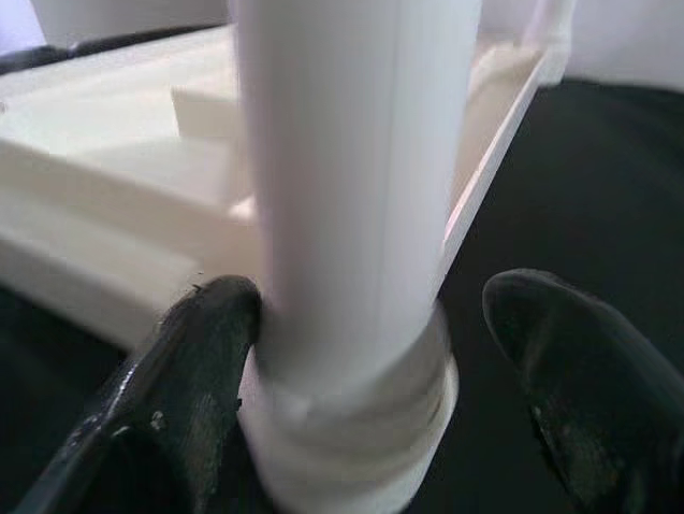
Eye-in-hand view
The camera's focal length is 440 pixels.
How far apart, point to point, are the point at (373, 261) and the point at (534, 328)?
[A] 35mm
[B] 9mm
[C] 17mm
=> [A]
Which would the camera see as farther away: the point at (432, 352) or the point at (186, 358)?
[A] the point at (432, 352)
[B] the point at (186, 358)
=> [A]
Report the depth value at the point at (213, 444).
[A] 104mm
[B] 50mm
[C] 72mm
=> [C]
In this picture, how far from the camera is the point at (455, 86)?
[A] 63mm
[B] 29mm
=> [A]
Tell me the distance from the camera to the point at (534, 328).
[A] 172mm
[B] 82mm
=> [B]
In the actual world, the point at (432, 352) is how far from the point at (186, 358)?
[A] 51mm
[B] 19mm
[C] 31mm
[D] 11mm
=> [A]
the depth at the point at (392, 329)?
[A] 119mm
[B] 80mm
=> [B]
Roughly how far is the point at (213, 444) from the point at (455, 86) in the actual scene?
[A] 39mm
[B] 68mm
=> [B]
